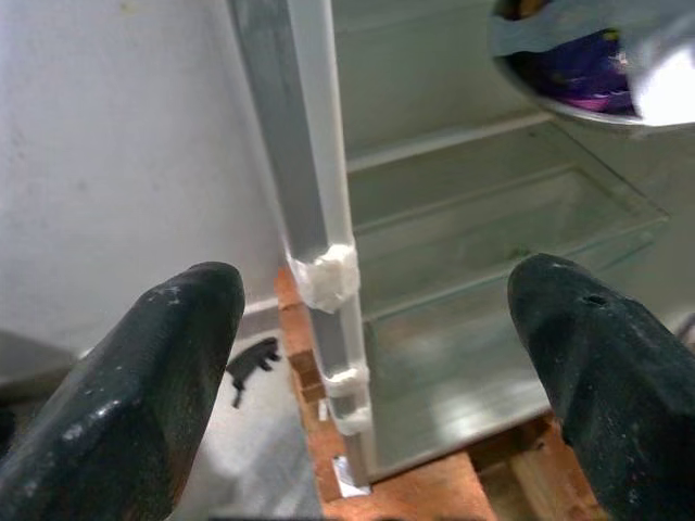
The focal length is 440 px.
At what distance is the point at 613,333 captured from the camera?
0.221 ft

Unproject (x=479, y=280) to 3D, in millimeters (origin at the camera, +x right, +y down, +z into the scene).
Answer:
(134, 19, 450)

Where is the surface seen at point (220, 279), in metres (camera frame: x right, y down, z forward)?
(-0.026, 0.004, 0.090)

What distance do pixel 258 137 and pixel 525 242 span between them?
448 mm

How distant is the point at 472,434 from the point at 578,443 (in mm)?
542

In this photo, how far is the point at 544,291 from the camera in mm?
86

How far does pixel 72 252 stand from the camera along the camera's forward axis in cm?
70.6

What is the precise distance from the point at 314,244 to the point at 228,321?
0.407ft

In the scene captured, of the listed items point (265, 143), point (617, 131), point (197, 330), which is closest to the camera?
point (197, 330)

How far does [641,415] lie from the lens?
6.0 cm

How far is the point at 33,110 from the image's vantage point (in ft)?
1.794

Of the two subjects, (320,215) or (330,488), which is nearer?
(320,215)

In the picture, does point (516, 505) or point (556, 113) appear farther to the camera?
point (516, 505)

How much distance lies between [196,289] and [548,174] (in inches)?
23.28

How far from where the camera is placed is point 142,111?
583 millimetres

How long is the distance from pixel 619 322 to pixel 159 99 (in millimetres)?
628

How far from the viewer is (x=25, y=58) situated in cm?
50.6

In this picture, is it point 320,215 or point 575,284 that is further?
point 320,215

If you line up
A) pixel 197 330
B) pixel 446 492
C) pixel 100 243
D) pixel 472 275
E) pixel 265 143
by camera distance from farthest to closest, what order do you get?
1. pixel 100 243
2. pixel 446 492
3. pixel 472 275
4. pixel 265 143
5. pixel 197 330

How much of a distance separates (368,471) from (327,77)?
19.44 inches

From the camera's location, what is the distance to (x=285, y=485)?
0.763 m

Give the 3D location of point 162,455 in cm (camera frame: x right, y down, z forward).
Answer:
(-2.7, 2.8, 6.4)

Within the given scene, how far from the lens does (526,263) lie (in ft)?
0.323
